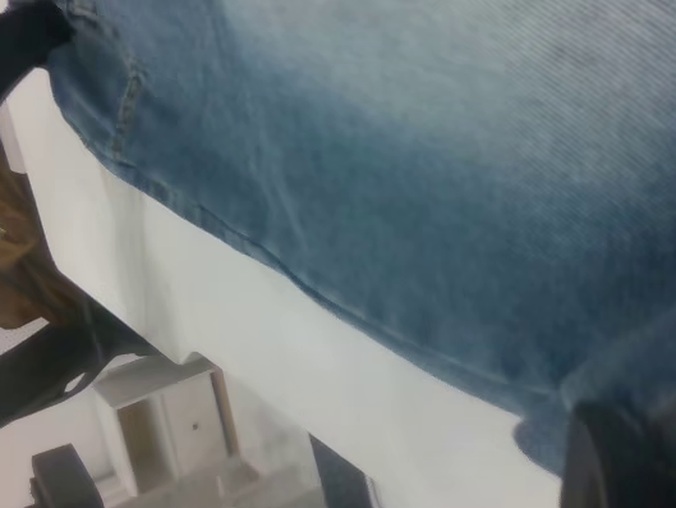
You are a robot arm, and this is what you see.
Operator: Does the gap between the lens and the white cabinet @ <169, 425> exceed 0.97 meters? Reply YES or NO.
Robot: YES
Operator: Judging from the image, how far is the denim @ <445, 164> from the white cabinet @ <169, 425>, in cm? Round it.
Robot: 219
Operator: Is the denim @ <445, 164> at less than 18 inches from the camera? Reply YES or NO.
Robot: YES
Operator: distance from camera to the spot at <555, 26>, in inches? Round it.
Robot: 7
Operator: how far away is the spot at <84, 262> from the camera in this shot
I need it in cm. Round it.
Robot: 62
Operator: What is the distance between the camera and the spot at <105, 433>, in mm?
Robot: 2342
